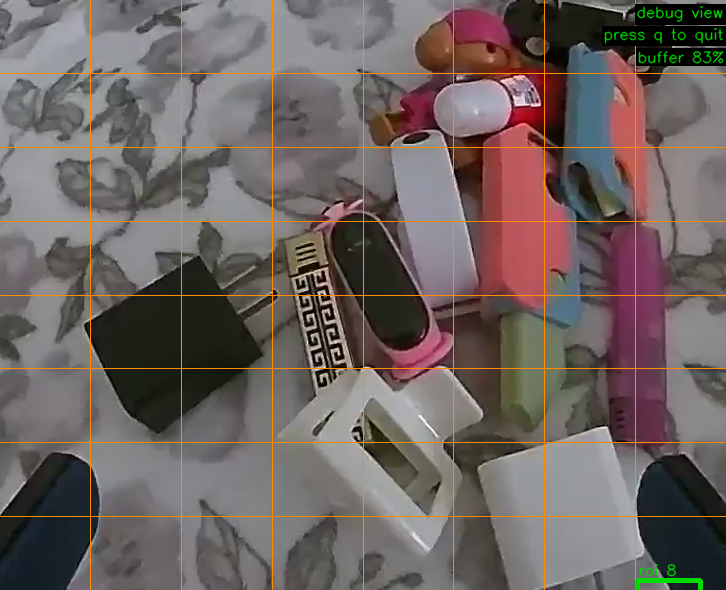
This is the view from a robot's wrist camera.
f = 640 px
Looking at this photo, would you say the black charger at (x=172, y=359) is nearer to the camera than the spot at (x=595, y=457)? no
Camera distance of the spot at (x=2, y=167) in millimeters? The spot at (x=2, y=167) has a depth from the camera of 301 mm.
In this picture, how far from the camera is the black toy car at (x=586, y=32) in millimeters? The depth at the black toy car at (x=586, y=32) is 245 mm.
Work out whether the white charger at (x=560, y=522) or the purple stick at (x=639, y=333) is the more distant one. Out of the white charger at (x=560, y=522) and the purple stick at (x=639, y=333), the one further from the camera is the purple stick.
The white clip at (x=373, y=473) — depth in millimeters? The z-distance from the camera to the white clip at (x=373, y=473) is 173 mm.
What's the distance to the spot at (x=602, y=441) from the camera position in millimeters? The distance between the lens and the spot at (x=602, y=441) is 178 mm.
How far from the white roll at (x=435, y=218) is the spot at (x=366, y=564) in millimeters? distance from the spot at (x=366, y=564) to the white roll at (x=435, y=218) is roughly 115 mm
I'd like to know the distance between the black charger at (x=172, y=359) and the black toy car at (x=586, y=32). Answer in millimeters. The 3D distance between the black charger at (x=172, y=359) and the black toy car at (x=586, y=32) comes to 211 mm.
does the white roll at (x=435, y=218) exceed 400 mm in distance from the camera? no
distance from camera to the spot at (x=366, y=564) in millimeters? The z-distance from the camera to the spot at (x=366, y=564) is 198 mm.
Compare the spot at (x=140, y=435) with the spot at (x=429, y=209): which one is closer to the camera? Measured from the camera, the closer of the spot at (x=140, y=435) and the spot at (x=429, y=209) is the spot at (x=429, y=209).
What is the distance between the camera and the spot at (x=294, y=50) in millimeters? The depth at the spot at (x=294, y=50) is 297 mm.
